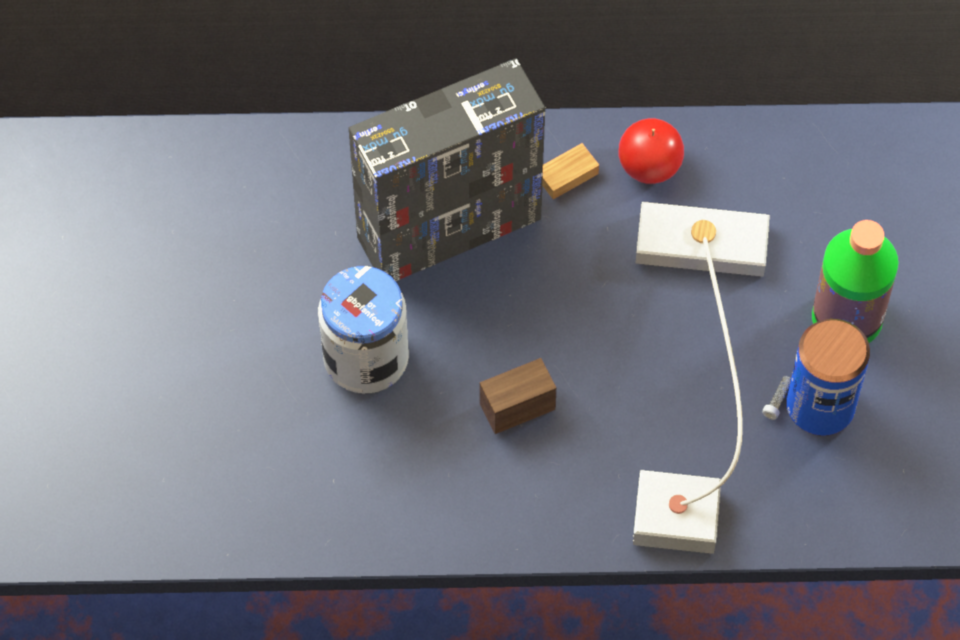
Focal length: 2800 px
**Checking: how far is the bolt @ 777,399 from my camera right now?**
Roughly 2.68 m.

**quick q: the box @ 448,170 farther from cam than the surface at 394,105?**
Nope.

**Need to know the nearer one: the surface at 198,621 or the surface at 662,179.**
The surface at 662,179.

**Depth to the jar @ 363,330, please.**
Roughly 2.59 m.

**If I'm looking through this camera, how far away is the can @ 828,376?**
Roughly 2.57 m.

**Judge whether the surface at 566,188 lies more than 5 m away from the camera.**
Nope.

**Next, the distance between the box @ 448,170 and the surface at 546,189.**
Roughly 0.21 m.

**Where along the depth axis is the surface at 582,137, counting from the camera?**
Roughly 2.83 m.

